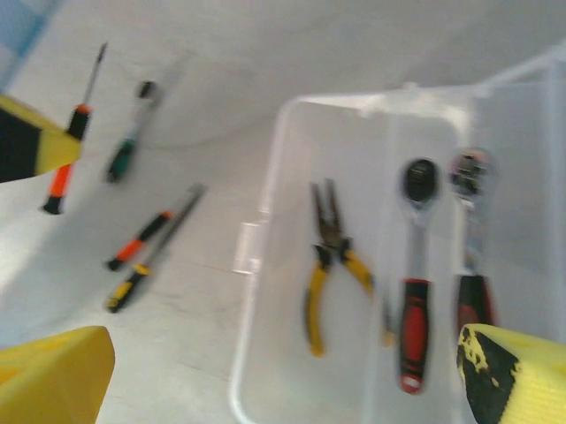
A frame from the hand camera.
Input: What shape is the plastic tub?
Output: Rectangular with rounded corners
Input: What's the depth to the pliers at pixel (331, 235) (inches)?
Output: 12.8 inches
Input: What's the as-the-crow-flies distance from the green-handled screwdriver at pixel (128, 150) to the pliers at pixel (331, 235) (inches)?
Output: 11.5 inches
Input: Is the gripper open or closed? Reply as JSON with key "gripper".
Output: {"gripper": "open"}
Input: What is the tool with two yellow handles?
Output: It is a pair of pliers.
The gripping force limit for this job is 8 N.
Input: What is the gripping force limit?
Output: The gripping force limit is 8 N.
